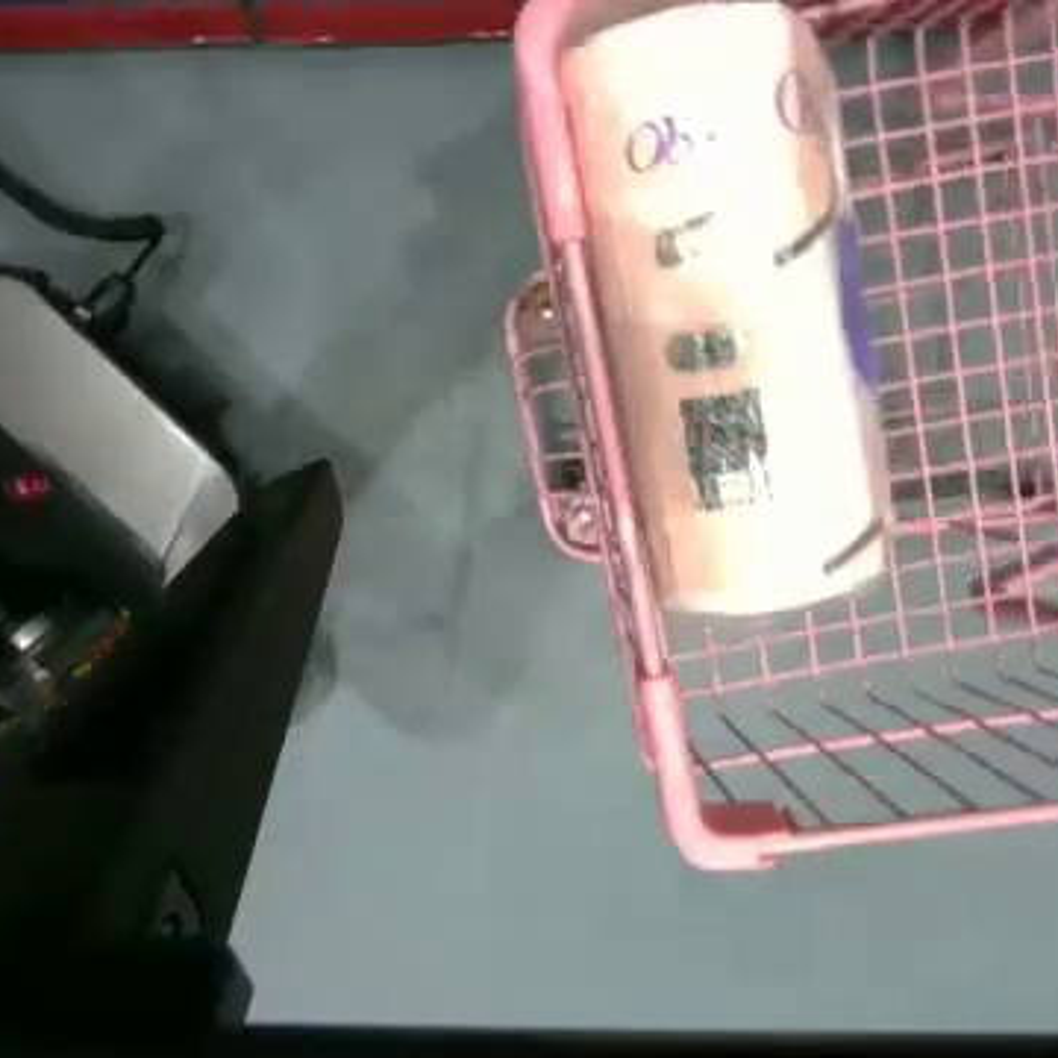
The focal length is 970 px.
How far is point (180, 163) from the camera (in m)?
0.957
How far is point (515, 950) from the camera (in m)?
1.141
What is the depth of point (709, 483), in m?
0.342
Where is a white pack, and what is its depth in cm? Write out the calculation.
Location: (721, 324)
Endpoints: (600, 324), (842, 292)
Apparent size = √((842 − 600)² + (324 − 292)²) = 244 px
True size ≈ 8.9 cm
Distance = focal length × true size ÷ apparent size = 970 × 8.9 ÷ 244 = 35.4 cm
